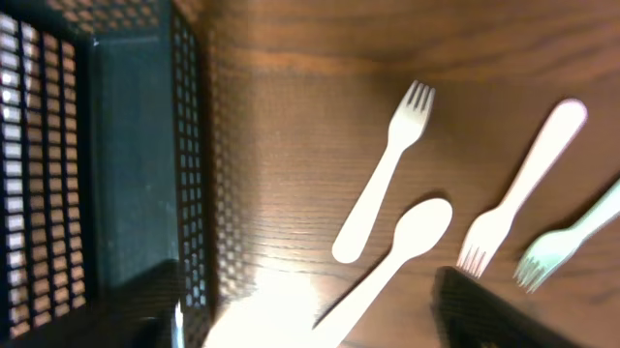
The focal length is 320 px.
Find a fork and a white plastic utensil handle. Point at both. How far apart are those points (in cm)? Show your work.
Fork: pixel (410, 117), depth ≈ 26.3 cm
White plastic utensil handle: pixel (569, 114), depth ≈ 25.3 cm
Offset in the image plane ≈ 12.7 cm
Depth offset = 26.3 - 25.3 = 1.0 cm
Straight-line distance = √(offset in the image plane² + depth offset²) = √(12.7² + 1.0²) = 12.7 cm
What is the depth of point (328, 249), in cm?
26.7
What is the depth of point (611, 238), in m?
0.253
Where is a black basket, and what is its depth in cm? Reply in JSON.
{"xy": [104, 202], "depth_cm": 27.1}
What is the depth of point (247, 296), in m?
0.271
